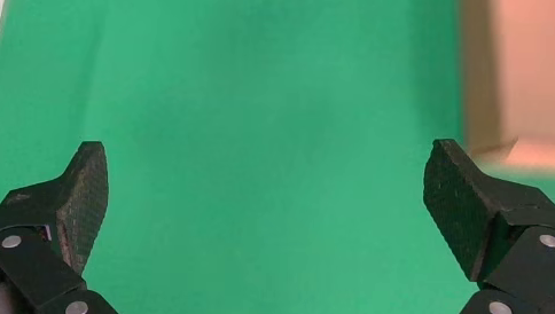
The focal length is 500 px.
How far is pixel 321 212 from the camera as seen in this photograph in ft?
1.252

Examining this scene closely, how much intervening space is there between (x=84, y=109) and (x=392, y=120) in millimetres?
239

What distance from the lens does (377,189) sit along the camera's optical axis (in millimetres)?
397

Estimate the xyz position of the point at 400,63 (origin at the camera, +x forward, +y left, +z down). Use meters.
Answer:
(0.421, -0.101, -0.078)

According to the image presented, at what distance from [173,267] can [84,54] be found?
0.544 ft

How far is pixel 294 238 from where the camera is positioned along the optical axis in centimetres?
37.3

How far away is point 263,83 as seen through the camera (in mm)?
385

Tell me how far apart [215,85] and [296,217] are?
4.56 inches

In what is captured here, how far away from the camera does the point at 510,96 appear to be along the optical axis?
0.440 m

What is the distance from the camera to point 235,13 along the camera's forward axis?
1.276 feet

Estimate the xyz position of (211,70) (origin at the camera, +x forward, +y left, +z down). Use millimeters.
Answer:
(375, 50, -66)

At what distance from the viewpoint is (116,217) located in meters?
0.340

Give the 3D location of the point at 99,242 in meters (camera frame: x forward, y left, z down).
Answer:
(0.334, 0.121, 0.058)

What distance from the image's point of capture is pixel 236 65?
15.03 inches

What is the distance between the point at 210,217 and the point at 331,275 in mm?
100

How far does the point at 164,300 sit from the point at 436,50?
0.297 m

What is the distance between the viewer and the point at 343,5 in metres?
0.416

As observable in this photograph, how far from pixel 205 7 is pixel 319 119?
0.409 ft
